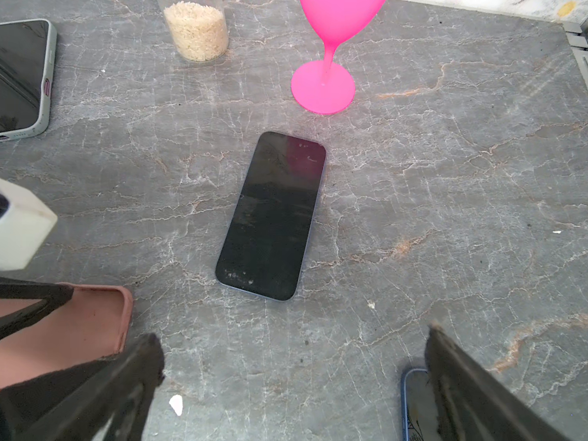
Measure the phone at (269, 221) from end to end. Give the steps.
Physical size ≈ 14.5 cm
Endpoints: (252, 293), (291, 136)
Apparent size = sqrt((291 - 252)^2 + (293 - 136)^2) = 162 px
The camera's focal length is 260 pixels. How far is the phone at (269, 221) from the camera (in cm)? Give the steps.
Distance = focal length * physical size / apparent size = 260 * 14.5 / 162 = 23.3 cm
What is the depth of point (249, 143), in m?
0.277
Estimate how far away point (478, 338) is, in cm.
21.9
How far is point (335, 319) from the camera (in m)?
0.219
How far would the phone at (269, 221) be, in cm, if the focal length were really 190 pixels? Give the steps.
Distance = focal length * physical size / apparent size = 190 * 14.5 / 162 = 17.0 cm
